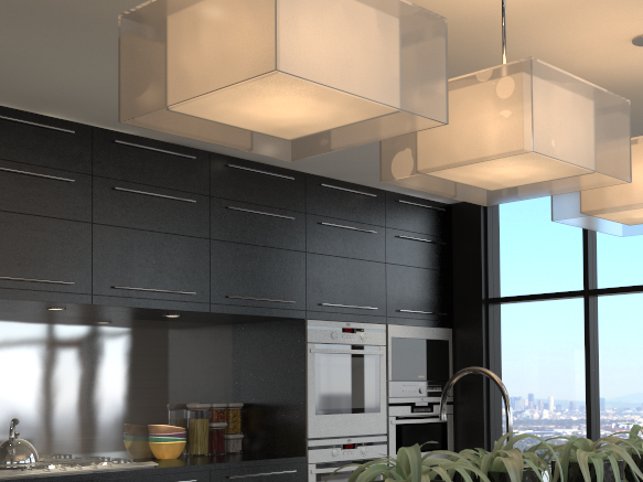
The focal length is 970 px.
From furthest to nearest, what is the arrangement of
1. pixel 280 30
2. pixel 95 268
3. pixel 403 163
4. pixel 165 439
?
pixel 165 439 → pixel 95 268 → pixel 403 163 → pixel 280 30

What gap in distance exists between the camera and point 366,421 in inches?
239

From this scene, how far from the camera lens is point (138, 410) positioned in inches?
225

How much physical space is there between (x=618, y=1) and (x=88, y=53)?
2.00 meters

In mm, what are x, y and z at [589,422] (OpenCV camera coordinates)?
(1696, 1146, 5992)

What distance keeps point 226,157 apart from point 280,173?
0.39 m

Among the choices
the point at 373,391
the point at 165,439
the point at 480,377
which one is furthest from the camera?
the point at 480,377

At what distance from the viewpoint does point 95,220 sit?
4880 millimetres

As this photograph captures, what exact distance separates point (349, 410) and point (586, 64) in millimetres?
2789

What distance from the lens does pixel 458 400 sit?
6693 millimetres

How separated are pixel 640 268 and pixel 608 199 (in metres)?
2.67

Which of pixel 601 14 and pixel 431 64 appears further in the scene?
pixel 601 14

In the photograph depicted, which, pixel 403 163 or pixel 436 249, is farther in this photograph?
pixel 436 249

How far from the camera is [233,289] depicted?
17.8 feet

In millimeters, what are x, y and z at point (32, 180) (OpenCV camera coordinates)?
(-1337, -272, 4676)

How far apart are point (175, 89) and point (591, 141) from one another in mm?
1251

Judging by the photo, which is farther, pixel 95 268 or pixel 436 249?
pixel 436 249

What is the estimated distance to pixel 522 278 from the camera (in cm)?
655

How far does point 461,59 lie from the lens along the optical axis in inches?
156

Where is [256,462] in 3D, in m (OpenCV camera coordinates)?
(-0.37, 1.24, 5.40)

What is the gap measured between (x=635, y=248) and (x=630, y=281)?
0.21 meters

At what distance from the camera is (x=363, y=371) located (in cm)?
610

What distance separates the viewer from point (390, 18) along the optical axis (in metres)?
2.21
